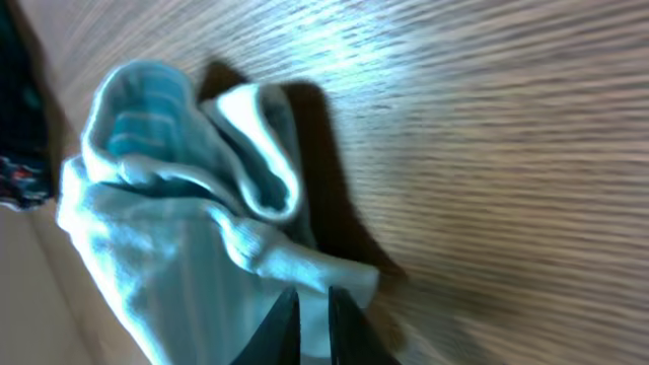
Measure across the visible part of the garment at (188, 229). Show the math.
Actual size ≈ 7.0 cm
Edges: (96, 279), (298, 172)
Apparent size = √((298 − 96)² + (279 − 172)²) = 229 px
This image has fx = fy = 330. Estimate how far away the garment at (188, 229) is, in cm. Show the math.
Depth = focal length × actual size ÷ apparent size = 330 × 7.0 ÷ 229 = 10.1 cm
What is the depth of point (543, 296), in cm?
7.3
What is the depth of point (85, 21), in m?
0.179
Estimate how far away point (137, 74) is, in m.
0.107
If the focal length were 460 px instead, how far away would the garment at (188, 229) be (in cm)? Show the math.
Depth = focal length × actual size ÷ apparent size = 460 × 7.0 ÷ 229 = 14.1 cm
